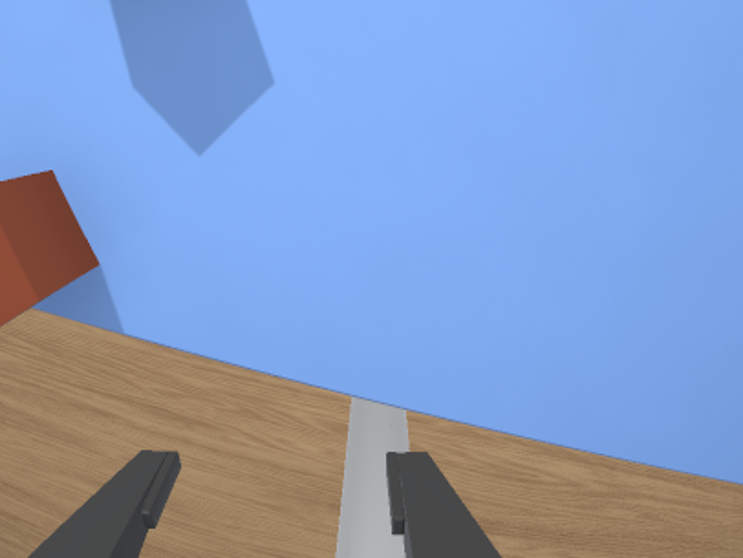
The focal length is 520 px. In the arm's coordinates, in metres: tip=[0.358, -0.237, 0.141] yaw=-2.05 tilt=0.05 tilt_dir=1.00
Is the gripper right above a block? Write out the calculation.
Block: at (6, 253)
Where the gripper would land: (324, 304)
Gap right in the image ≈ -0.110 m
Gap up in the image ≈ 0.038 m
Image right, in the arm's axes = (cos(yaw), sin(yaw)) = (cos(-2.05), sin(-2.05)) = (-0.461, -0.887)
Image up, in the arm's axes = (-sin(yaw), cos(yaw)) = (0.887, -0.461)
Move = gap right · image right + gap up · image up = -0.110 · (-0.461, -0.887) + 0.038 · (0.887, -0.461) = (0.084, 0.080) m
New position = tip + move = (0.358, -0.237) + (0.084, 0.080) = (0.442, -0.157) m
Distance to move = √(0.084² + 0.080²) = 0.116 m
Lined up (within 0.02 m)? 0.116 ≥ 0.02, so no
